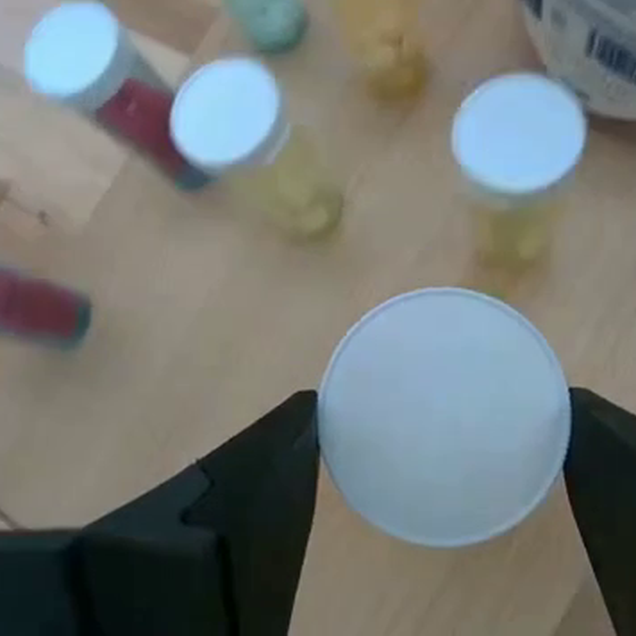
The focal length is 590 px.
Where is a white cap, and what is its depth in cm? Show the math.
Position in the image: (338, 438)
Opposite edges: (443, 288), (443, 547)
Size in the image = 547 - 288 = 259 px
Physical size: about 4.3 cm
Depth = focal length * physical size / size in the image = 590 * 4.3 / 259 = 9.8 cm
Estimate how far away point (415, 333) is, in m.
0.10
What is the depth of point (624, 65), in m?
0.14
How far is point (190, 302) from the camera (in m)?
0.19
